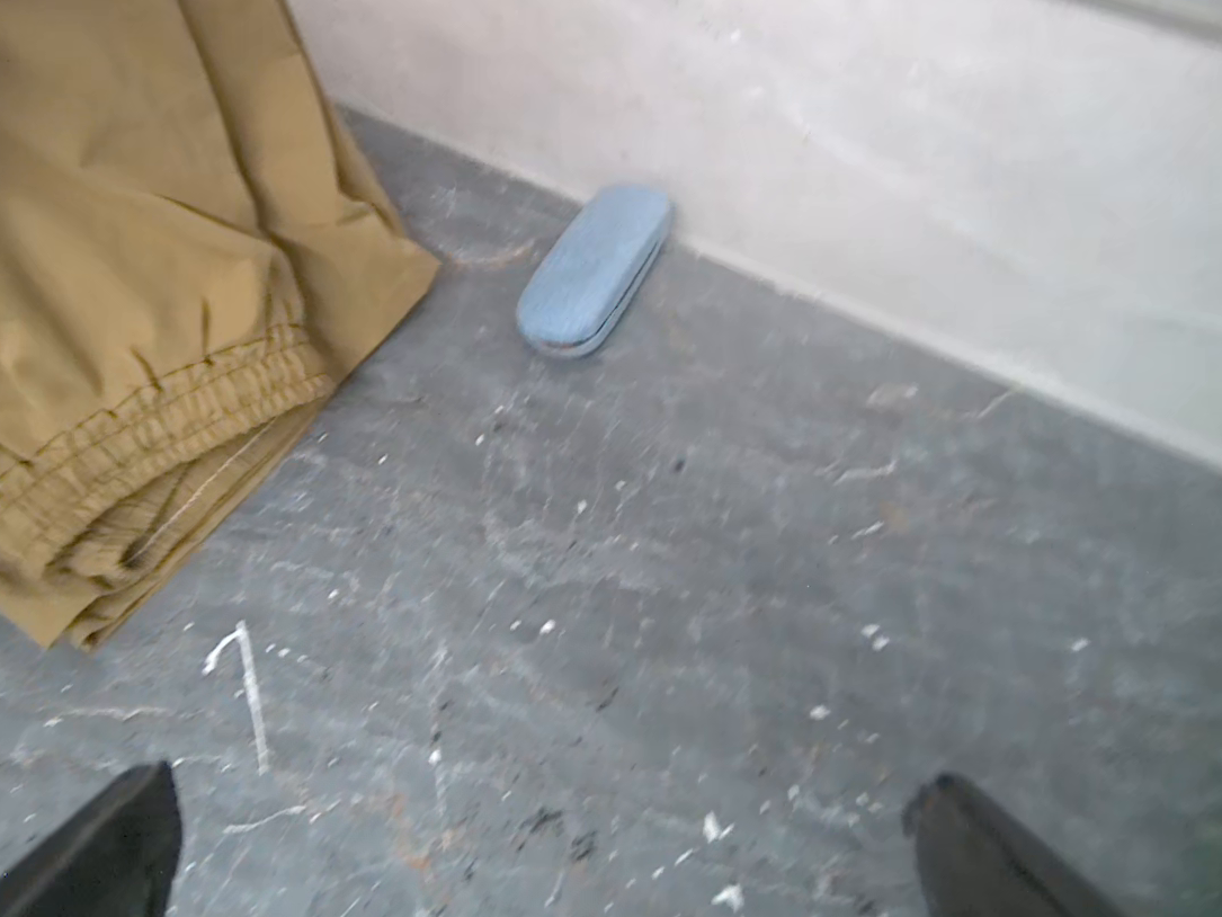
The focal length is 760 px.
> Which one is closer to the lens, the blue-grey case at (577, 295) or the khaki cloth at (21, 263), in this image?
It's the khaki cloth.
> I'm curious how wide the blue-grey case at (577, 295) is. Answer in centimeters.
Roughly 6.3 cm.
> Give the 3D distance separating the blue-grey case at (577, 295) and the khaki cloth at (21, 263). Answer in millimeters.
approx 294 mm
